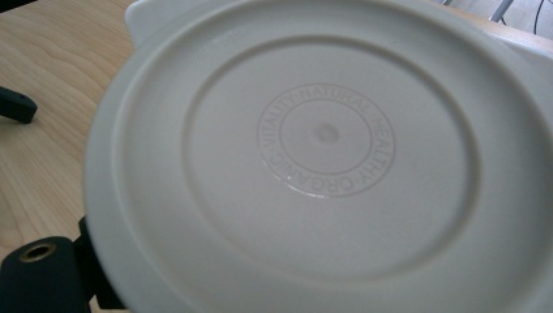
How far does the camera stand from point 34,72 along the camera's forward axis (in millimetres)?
272

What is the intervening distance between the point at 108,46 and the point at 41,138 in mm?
127

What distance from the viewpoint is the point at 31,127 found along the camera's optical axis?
23.2 centimetres

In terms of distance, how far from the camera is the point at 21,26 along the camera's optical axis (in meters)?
0.32

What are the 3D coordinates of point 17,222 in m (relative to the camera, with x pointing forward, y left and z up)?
(0.184, 0.169, -0.043)

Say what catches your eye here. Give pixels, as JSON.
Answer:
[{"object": "white round lid", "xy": [313, 162]}]

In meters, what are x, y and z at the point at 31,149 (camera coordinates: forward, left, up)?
(0.219, 0.190, 0.006)

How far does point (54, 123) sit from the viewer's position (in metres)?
0.23

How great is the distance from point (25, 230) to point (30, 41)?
0.761 ft

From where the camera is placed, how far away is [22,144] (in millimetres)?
221

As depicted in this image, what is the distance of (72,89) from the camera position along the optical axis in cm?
25.8

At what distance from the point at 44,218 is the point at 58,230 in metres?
0.01

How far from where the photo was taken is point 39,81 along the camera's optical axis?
0.26 meters

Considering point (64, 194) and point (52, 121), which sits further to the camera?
point (52, 121)

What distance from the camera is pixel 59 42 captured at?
0.987 ft

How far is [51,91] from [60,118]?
0.04 metres
